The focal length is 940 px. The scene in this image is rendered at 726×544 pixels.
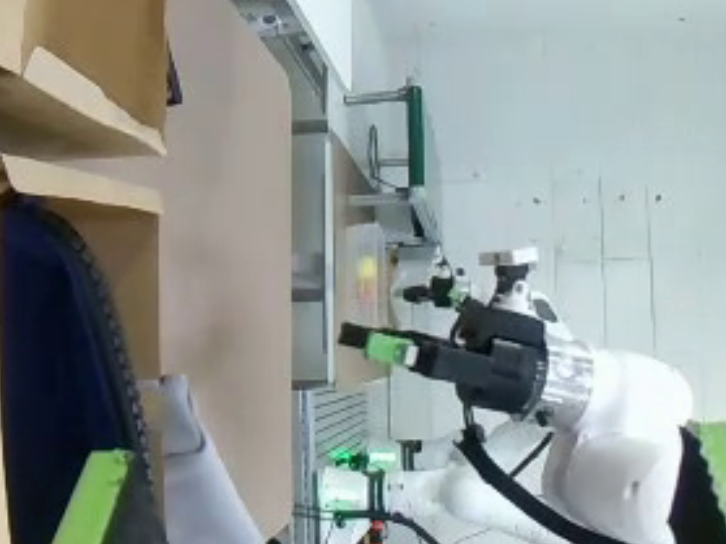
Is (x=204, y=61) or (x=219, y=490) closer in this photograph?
(x=219, y=490)

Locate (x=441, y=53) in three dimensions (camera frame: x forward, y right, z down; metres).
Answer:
(3.883, 0.326, -0.917)

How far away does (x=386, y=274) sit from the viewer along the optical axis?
236.0 cm

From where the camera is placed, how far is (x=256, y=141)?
1.064m

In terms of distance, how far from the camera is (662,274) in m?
3.648

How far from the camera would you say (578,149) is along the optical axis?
375.8 cm

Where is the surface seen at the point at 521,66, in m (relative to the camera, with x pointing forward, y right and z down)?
(3.837, 0.662, -0.855)

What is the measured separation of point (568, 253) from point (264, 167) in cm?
276.8

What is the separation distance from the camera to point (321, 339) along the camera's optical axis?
6.546ft

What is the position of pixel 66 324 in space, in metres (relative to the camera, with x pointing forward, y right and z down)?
(0.414, -0.135, 0.025)

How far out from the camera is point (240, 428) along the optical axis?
97.5cm

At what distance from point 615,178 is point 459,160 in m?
0.643

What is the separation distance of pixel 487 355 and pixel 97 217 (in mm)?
409

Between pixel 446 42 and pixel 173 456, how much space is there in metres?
3.486

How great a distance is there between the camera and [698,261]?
3635 millimetres

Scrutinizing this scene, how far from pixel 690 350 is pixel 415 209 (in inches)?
66.85

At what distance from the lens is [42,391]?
42.5 centimetres

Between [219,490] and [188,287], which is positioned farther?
[188,287]

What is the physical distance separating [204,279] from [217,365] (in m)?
0.089

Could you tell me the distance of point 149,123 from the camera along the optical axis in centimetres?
53.0
